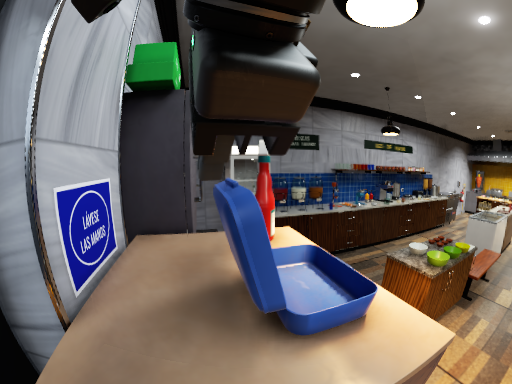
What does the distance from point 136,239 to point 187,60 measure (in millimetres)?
2577

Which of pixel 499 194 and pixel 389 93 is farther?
pixel 499 194

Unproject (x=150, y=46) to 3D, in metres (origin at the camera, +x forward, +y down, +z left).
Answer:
(0.522, -0.436, 0.316)

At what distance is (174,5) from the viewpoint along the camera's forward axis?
4.119ft

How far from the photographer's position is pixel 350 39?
71.04 inches

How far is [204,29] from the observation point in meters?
0.077

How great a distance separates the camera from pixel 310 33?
1.798 m

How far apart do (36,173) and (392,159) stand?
19.445 ft

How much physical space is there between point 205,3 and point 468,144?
1063.5cm

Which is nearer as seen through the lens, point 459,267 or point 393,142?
point 459,267

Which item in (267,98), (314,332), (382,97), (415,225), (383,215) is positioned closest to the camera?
(267,98)

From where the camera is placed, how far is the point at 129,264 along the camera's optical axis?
16.21 inches

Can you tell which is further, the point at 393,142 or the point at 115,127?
the point at 393,142

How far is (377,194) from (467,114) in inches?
121.50

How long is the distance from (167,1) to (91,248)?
5.767ft

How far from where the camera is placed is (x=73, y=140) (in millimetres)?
273

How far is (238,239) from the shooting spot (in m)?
0.191

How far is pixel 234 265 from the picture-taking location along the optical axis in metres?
0.441

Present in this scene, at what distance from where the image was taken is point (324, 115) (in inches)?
164.72

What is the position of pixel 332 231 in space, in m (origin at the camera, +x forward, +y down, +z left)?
(3.784, 0.701, -1.357)

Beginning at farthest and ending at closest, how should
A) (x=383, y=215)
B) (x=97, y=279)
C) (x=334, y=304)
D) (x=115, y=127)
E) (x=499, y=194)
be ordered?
(x=499, y=194) > (x=383, y=215) > (x=115, y=127) > (x=97, y=279) > (x=334, y=304)

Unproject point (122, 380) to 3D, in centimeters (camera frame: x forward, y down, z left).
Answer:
(13.9, 18.8, 13.3)

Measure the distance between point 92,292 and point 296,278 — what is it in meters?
0.374
